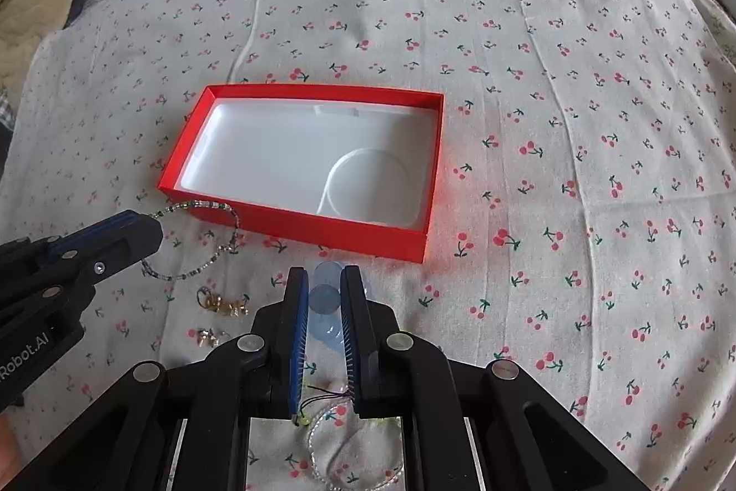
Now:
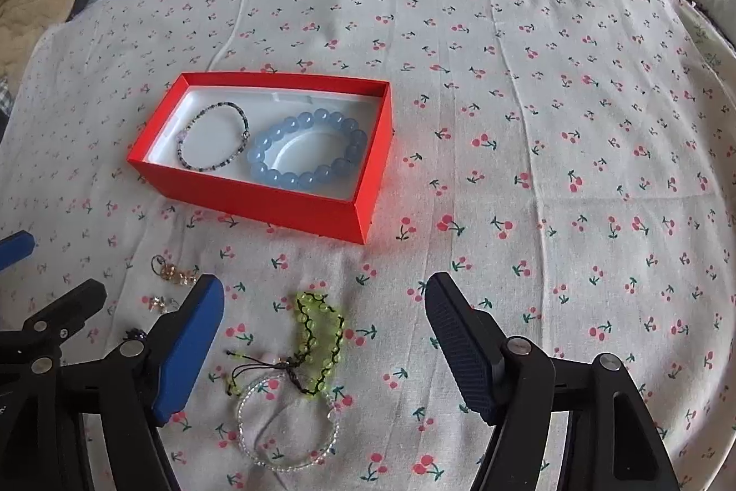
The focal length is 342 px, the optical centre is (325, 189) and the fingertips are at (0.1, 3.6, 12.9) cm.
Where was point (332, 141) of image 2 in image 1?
[387, 159]
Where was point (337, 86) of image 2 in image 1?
[386, 97]
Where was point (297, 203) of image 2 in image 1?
[355, 224]
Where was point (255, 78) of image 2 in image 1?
[292, 89]
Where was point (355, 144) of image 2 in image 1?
[416, 163]
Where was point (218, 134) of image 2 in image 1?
[256, 153]
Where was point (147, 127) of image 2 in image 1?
[176, 146]
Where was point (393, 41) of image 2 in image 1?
[427, 40]
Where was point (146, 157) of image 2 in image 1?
[179, 181]
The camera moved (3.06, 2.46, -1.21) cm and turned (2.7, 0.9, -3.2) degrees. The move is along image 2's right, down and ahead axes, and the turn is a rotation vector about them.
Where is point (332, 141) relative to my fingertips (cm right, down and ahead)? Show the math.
Match in image 1: (387, 159)
Lens distortion: small
Corrected for the turn = (387, 159) rotated by (-2.7, -0.9, 3.2) degrees = (382, 179)
Parallax in x = 382 - 332 = 50 px
Pixels from centre = 382 - 325 = 57 px
Depth = (focal length * move right - pixels from centre * move ahead) / parallax = (342 * 3.06 - 57 * (-1.21)) / 50 = (1046.52 - (-68.97)) / 50 = 1115.49 / 50 = 22.3 cm
Right of the camera = (x - centre x) * depth / focal length = (332 - 325) * 22.3 / 342 = 0.5 cm
Down from the camera = (y - centre y) * depth / focal length = (141 - 189) * 22.3 / 342 = -3.1 cm
From the fingertips = (right, down, depth) - fingertips = (0.5, -3.1, 22.3) - (0.1, 3.6, 12.9) = (0.4, -6.7, 9.4) cm
Between the fingers? no
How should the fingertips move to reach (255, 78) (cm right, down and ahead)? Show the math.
Match in image 1: (292, 89)
Lens distortion: too large to triangulate
Depth by eye ≈ 24.5 cm
Right of the camera ≈ -5.3 cm
Down from the camera ≈ -8.4 cm
From the fingertips = (right, down, depth) - fingertips = (-5.3, -8.4, 24.5) - (0.1, 3.6, 12.9) = (-5.4, -12.0, 11.6) cm
Between the fingers? no
